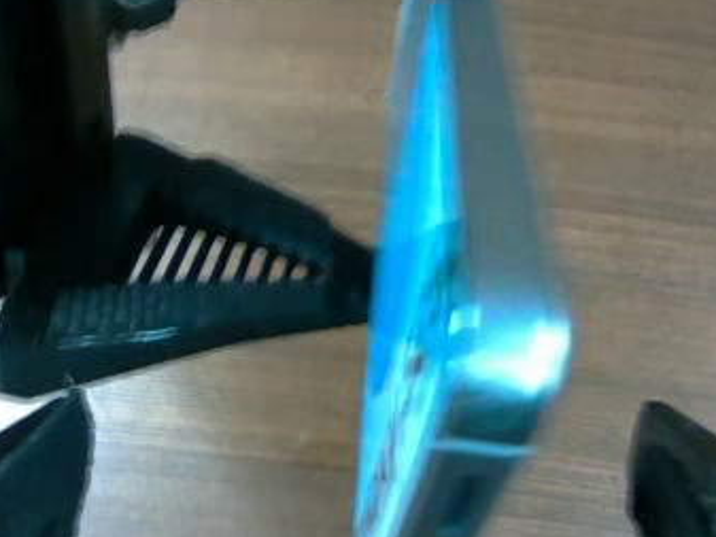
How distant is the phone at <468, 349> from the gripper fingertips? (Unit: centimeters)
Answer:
Looks like 5.2 cm.
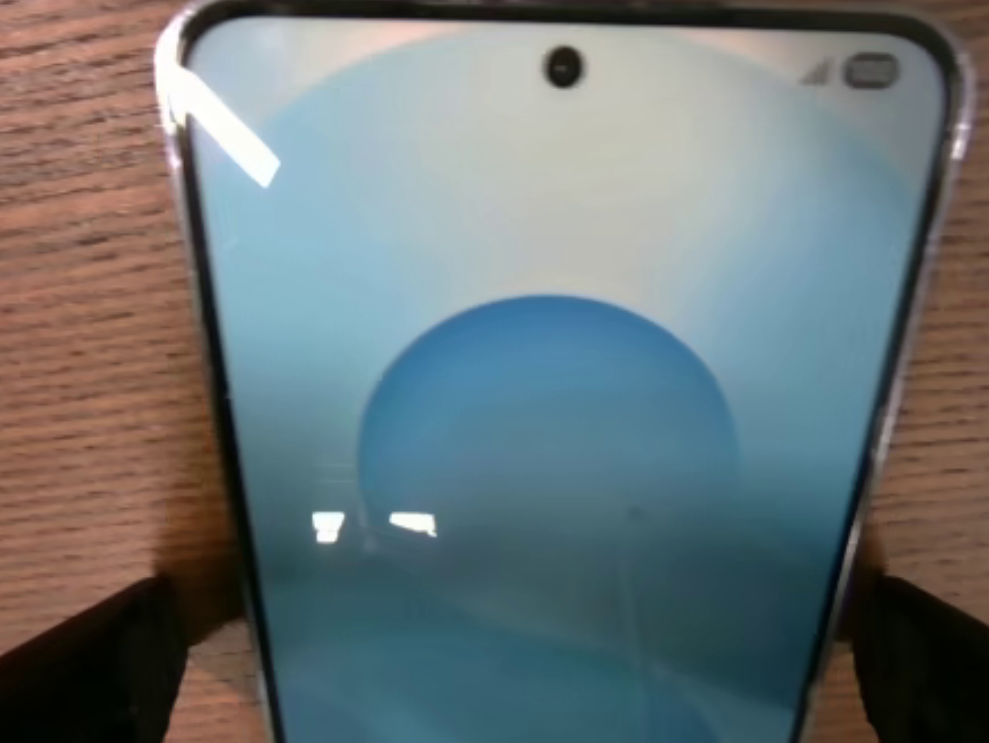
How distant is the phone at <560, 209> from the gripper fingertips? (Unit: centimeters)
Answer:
Looks like 5.4 cm.
